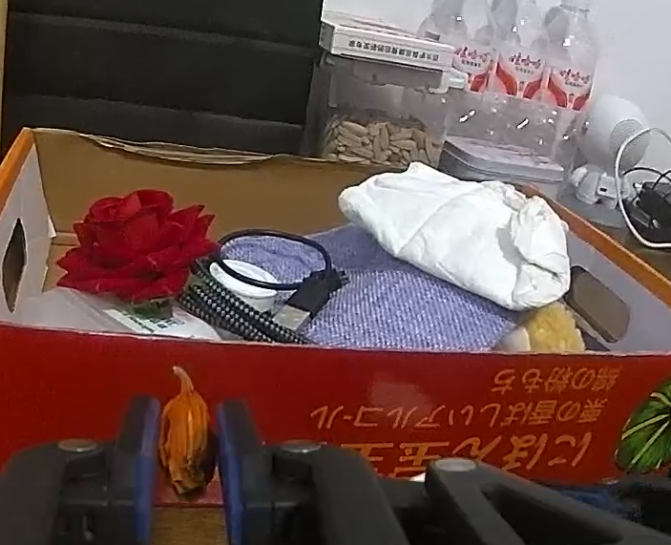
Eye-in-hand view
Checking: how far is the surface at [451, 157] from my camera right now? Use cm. Approximately 62.6 cm.
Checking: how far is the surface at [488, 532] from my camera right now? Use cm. Approximately 8.0 cm.
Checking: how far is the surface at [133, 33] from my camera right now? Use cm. Approximately 50.3 cm.
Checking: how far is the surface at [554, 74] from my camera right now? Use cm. Approximately 67.8 cm.
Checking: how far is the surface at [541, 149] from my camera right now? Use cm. Approximately 70.3 cm.
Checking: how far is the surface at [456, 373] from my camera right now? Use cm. Approximately 23.4 cm.
